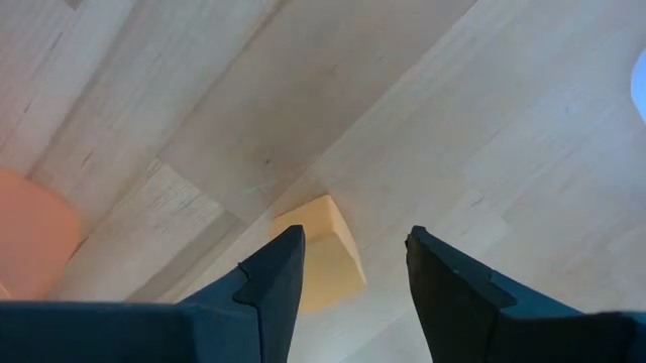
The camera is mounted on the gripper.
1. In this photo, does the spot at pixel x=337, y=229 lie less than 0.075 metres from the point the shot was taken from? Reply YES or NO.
NO
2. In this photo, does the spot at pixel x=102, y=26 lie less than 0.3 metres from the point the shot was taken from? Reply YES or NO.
YES
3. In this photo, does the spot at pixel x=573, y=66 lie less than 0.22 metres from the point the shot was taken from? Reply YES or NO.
YES
